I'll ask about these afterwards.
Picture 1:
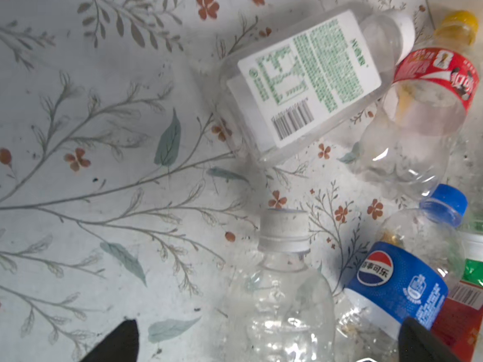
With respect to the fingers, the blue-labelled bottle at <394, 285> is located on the right.
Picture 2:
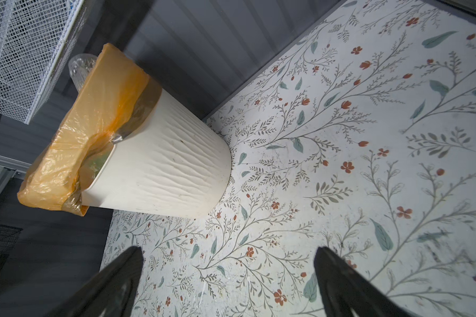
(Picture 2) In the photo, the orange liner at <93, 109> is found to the left of the gripper.
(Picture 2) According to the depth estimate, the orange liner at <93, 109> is 213 mm from the camera.
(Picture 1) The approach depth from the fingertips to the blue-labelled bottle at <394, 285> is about 71 mm.
